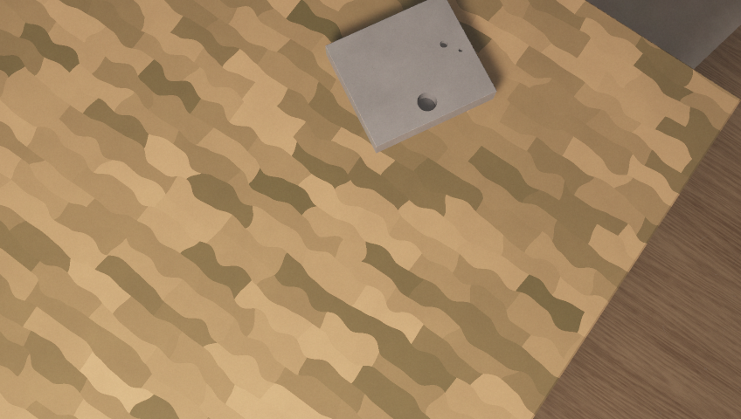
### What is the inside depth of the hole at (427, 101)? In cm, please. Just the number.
1.6

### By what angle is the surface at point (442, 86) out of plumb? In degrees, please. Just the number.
90

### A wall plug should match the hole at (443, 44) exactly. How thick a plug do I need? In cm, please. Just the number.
0.8

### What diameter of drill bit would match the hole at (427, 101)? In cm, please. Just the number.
2.0

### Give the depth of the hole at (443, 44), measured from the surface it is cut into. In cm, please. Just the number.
0.6

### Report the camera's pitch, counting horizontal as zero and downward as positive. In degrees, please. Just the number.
78

